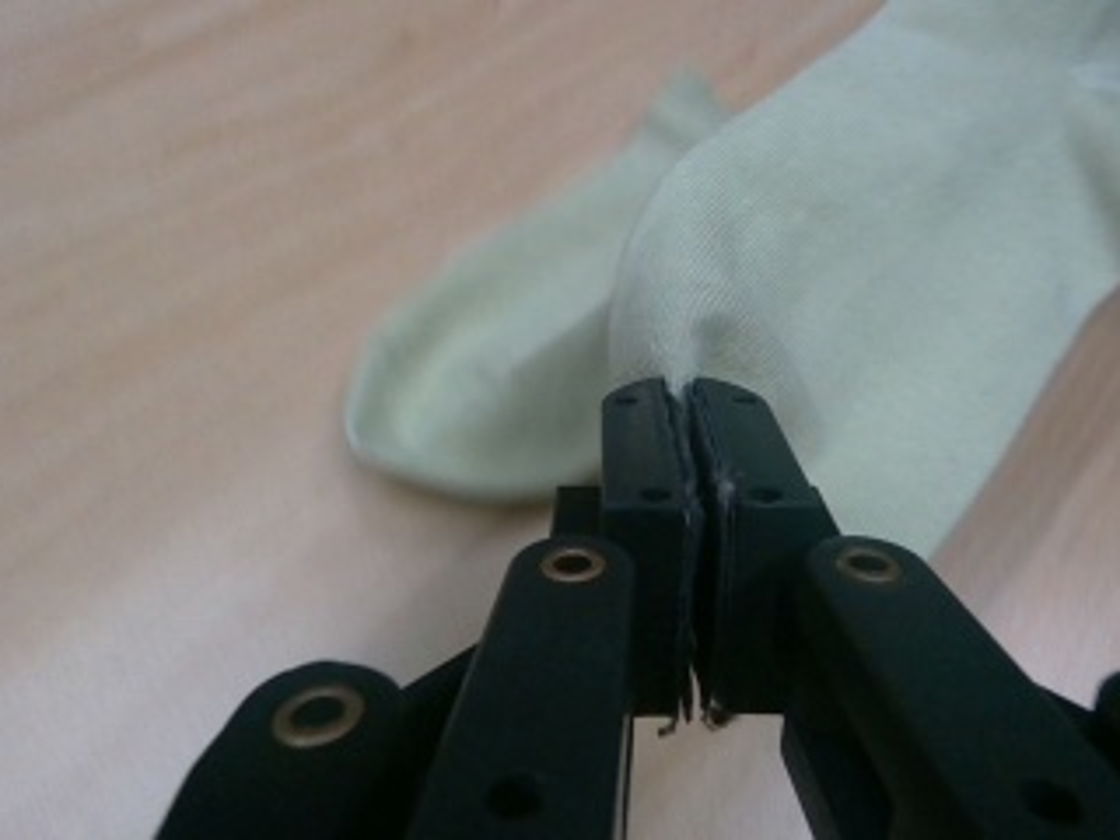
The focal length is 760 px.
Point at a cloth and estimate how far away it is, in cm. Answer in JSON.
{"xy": [887, 239], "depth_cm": 13.6}
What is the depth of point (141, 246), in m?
0.220
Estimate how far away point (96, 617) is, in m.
0.165
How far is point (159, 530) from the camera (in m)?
0.176
